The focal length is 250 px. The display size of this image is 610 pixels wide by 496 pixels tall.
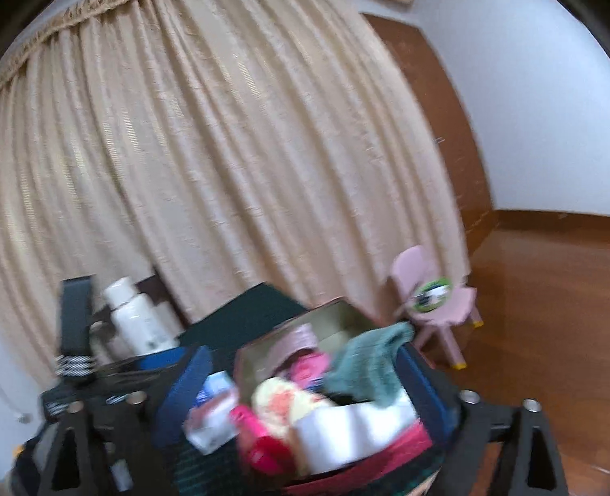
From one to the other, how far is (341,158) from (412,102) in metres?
0.64

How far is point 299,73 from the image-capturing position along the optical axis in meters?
0.90

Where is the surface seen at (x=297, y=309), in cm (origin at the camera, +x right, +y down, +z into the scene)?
(-1.6, 13.0, 51.7)

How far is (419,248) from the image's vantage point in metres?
1.16

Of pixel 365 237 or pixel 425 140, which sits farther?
pixel 425 140

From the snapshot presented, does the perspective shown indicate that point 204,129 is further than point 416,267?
No

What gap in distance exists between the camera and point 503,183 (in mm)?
1714

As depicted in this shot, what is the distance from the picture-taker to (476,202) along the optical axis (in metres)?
1.74

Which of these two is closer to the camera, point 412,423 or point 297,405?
point 412,423

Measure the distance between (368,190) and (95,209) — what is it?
1.13 meters

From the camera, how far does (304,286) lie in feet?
3.09

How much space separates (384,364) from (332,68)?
1.22m

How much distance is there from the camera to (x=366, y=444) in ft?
0.40

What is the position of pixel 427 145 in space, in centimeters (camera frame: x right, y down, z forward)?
(67.2, -58.2, 118.7)

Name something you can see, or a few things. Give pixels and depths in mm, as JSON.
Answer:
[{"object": "small pink chair", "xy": [459, 307], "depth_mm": 931}, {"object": "white roll", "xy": [351, 432], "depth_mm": 127}, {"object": "cream curtain", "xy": [222, 172], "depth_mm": 835}, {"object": "teal sock", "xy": [367, 359], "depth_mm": 169}]

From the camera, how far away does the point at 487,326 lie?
104.4 cm

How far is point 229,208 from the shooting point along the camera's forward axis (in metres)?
0.86

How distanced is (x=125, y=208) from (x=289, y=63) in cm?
87.3
